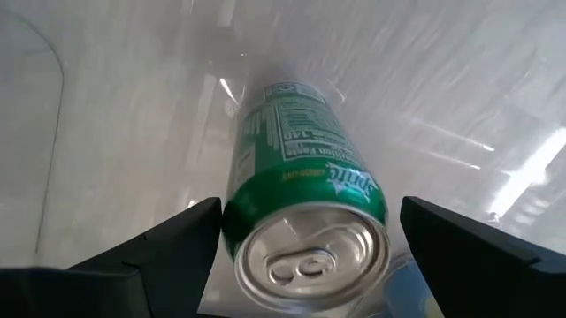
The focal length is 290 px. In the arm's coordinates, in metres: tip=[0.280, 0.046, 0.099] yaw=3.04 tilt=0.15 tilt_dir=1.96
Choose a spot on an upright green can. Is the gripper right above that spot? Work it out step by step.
Upright green can: at (304, 238)
Where the gripper would land: (315, 208)
Gap right in the picture ≈ -0.006 m
Gap up in the picture ≈ 0.000 m
Picture right, in the arm's axes = (cos(yaw), sin(yaw)) = (cos(3.04), sin(3.04)) = (-0.995, 0.101)
Picture up, in the arm's axes = (-sin(yaw), cos(yaw)) = (-0.101, -0.995)
Move = gap right × picture right + gap up × picture up = -0.006 × (-0.995, 0.101) + 0.000 × (-0.101, -0.995) = (0.006, -0.001) m
Goal = tip + move = (0.280, 0.046) + (0.006, -0.001) = (0.286, 0.045) m
Length of the move = √(0.006² + (-0.001)²) = 0.006 m
Lined up (within 0.02 m)? 0.006 < 0.02, so yes
